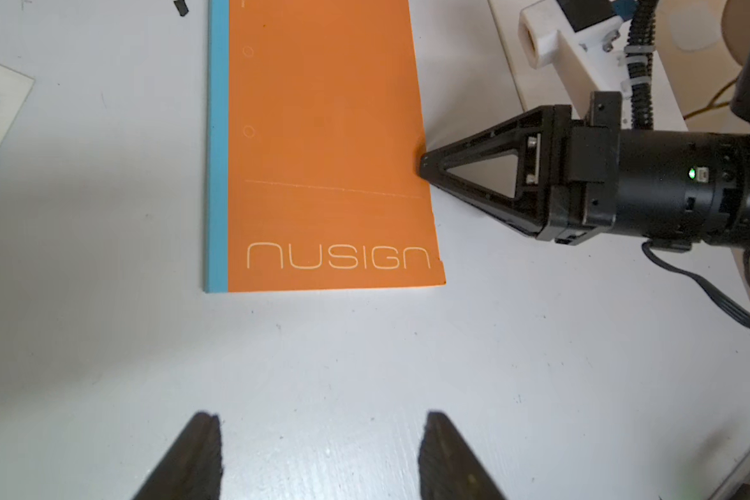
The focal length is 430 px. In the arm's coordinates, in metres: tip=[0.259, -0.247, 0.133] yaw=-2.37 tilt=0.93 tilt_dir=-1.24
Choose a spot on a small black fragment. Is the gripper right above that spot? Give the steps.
Small black fragment: pixel (180, 4)
Where the gripper would land: (191, 394)
Offset right in the picture ≈ -0.028 m
Offset up in the picture ≈ 0.189 m
Picture right, in the arm's axes = (cos(yaw), sin(yaw)) = (cos(-2.37), sin(-2.37)) = (-0.717, -0.697)
Picture up, in the arm's axes = (-sin(yaw), cos(yaw)) = (0.697, -0.717)
Move = offset right · picture right + offset up · picture up = -0.028 · (-0.717, -0.697) + 0.189 · (0.697, -0.717) = (0.152, -0.116) m
Target = tip + move = (0.259, -0.247) + (0.152, -0.116) = (0.411, -0.363) m
Distance to move = √(0.152² + (-0.116)²) = 0.191 m
Lined up (within 0.02 m)? 0.191 ≥ 0.02, so no
